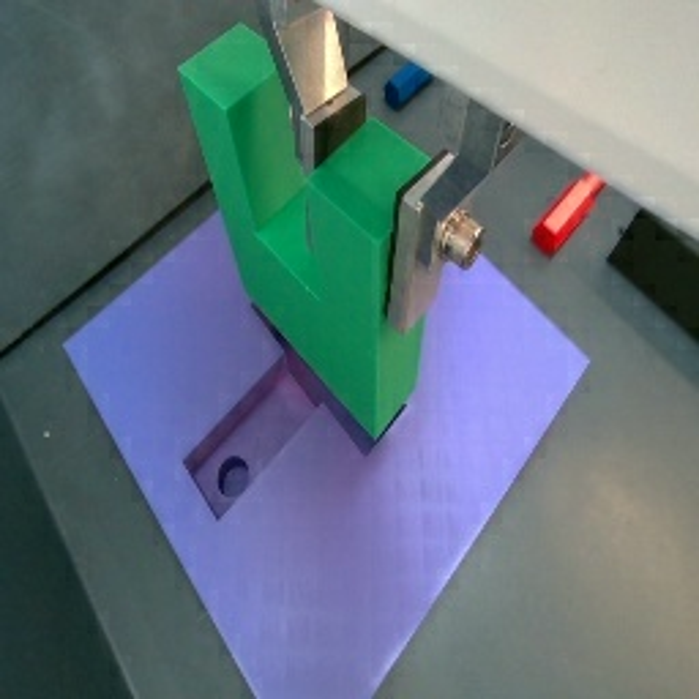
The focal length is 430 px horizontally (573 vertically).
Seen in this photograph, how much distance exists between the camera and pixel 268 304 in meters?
0.217

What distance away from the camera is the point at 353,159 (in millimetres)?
132

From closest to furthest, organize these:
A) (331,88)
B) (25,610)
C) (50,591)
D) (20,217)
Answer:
(331,88), (25,610), (50,591), (20,217)

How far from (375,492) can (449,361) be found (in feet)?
0.248

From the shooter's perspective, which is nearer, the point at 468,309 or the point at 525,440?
the point at 525,440

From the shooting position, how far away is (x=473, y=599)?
0.852ft

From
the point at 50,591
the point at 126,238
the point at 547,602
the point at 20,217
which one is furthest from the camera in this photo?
the point at 126,238

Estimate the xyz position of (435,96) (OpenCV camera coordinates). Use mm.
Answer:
(94, -192, 426)

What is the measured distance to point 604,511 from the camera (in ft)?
0.913

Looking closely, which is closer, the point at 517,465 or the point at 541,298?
the point at 517,465

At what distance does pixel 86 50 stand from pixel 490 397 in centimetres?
34.1

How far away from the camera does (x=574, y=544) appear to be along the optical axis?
0.271 meters

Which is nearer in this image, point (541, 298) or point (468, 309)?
point (468, 309)

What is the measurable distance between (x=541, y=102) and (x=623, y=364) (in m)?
0.312

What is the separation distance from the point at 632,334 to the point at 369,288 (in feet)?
0.951

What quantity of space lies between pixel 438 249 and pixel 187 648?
0.771 ft

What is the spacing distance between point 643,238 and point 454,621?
253 millimetres

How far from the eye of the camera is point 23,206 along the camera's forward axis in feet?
1.014

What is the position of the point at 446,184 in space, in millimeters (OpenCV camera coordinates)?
(27, -33, 111)

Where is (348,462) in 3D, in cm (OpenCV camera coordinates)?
(0.4, 4.6, 23.6)

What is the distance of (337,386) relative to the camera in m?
0.201

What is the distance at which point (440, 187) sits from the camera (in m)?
0.111

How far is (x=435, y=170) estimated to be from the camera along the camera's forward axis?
0.115 meters
